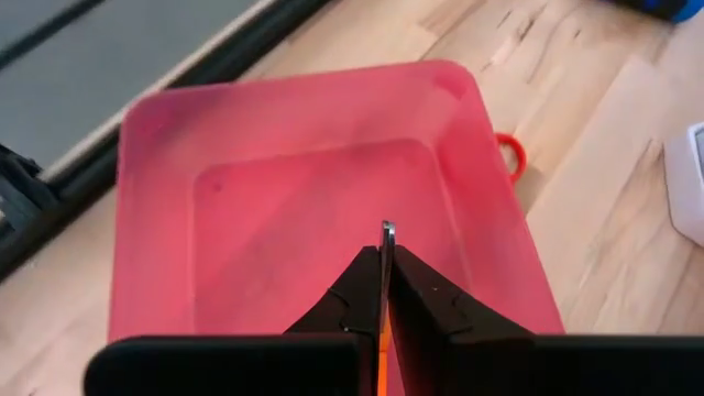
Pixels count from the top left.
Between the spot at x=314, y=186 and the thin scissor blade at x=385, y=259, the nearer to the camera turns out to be the thin scissor blade at x=385, y=259.
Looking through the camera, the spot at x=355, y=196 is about 23.3 cm away.
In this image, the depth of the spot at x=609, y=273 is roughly 21.9 cm.
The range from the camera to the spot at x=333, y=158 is 24.3 cm.
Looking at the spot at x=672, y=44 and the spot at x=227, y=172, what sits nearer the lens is the spot at x=227, y=172.
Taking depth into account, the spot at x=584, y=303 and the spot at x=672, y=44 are 23.9 cm apart.
